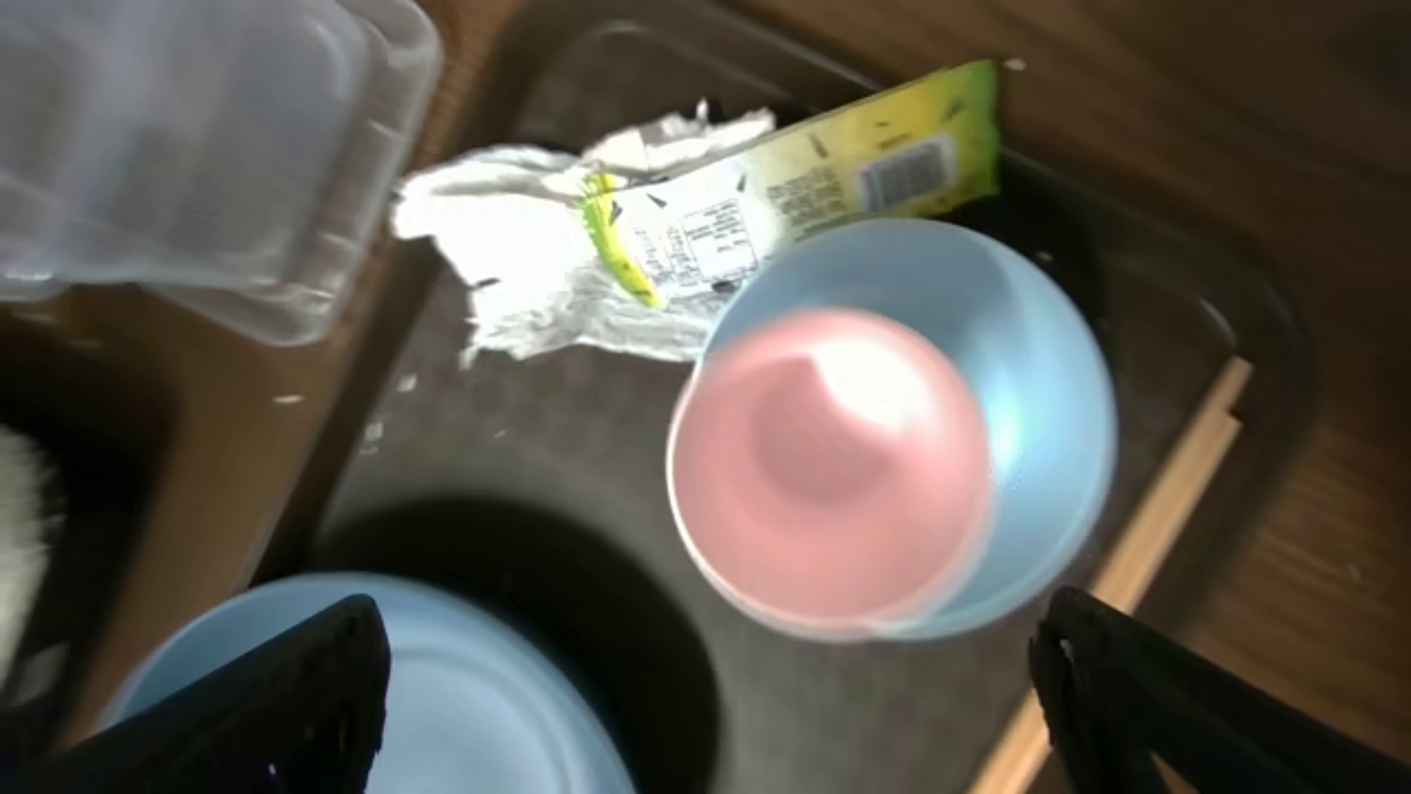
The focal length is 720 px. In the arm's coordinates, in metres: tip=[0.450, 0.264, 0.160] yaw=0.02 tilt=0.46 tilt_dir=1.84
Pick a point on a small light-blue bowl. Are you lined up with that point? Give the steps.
Small light-blue bowl: at (1037, 398)
Where the gripper would land: (740, 541)
Offset right in the image ≈ 0.089 m
Offset up in the image ≈ 0.036 m
Image right, in the arm's axes = (cos(yaw), sin(yaw)) = (cos(0.02), sin(0.02)) = (1.000, 0.020)
Image up, in the arm's axes = (-sin(yaw), cos(yaw)) = (-0.020, 1.000)
Move = offset right × image right + offset up × image up = 0.089 × (1.000, 0.020) + 0.036 × (-0.020, 1.000) = (0.088, 0.038) m
Target = tip + move = (0.450, 0.264) + (0.088, 0.038) = (0.538, 0.302) m
Distance to move = √(0.088² + 0.038²) = 0.096 m
Lined up (within 0.02 m)? 0.096 ≥ 0.02, so no
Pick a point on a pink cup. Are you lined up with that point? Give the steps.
Pink cup: at (827, 462)
Where the gripper would land: (740, 541)
Offset right in the image ≈ 0.021 m
Offset up in the image ≈ 0.020 m
Image right, in the arm's axes = (cos(yaw), sin(yaw)) = (cos(0.02), sin(0.02)) = (1.000, 0.020)
Image up, in the arm's axes = (-sin(yaw), cos(yaw)) = (-0.020, 1.000)
Move = offset right × image right + offset up × image up = 0.021 × (1.000, 0.020) + 0.020 × (-0.020, 1.000) = (0.021, 0.020) m
Target = tip + move = (0.450, 0.264) + (0.021, 0.020) = (0.471, 0.284) m
Distance to move = √(0.021² + 0.020²) = 0.029 m
Lined up (within 0.02 m)? 0.029 ≥ 0.02, so no
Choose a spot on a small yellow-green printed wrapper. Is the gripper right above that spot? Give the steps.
Small yellow-green printed wrapper: at (838, 164)
Where the gripper would land: (740, 541)
Offset right in the image ≈ 0.026 m
Offset up in the image ≈ 0.107 m
Image right, in the arm's axes = (cos(yaw), sin(yaw)) = (cos(0.02), sin(0.02)) = (1.000, 0.020)
Image up, in the arm's axes = (-sin(yaw), cos(yaw)) = (-0.020, 1.000)
Move = offset right × image right + offset up × image up = 0.026 × (1.000, 0.020) + 0.107 × (-0.020, 1.000) = (0.024, 0.108) m
Target = tip + move = (0.450, 0.264) + (0.024, 0.108) = (0.474, 0.372) m
Distance to move = √(0.024² + 0.108²) = 0.111 m
Lined up (within 0.02 m)? 0.111 ≥ 0.02, so no
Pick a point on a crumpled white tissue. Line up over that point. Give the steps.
Crumpled white tissue: at (530, 243)
Where the gripper would land: (740, 541)
Offset right in the image ≈ -0.076 m
Offset up in the image ≈ 0.089 m
Image right, in the arm's axes = (cos(yaw), sin(yaw)) = (cos(0.02), sin(0.02)) = (1.000, 0.020)
Image up, in the arm's axes = (-sin(yaw), cos(yaw)) = (-0.020, 1.000)
Move = offset right × image right + offset up × image up = -0.076 × (1.000, 0.020) + 0.089 × (-0.020, 1.000) = (-0.078, 0.087) m
Target = tip + move = (0.450, 0.264) + (-0.078, 0.087) = (0.372, 0.351) m
Distance to move = √((-0.078)² + 0.087²) = 0.117 m
Lined up to begin with (within 0.02 m)? 0.117 ≥ 0.02, so no
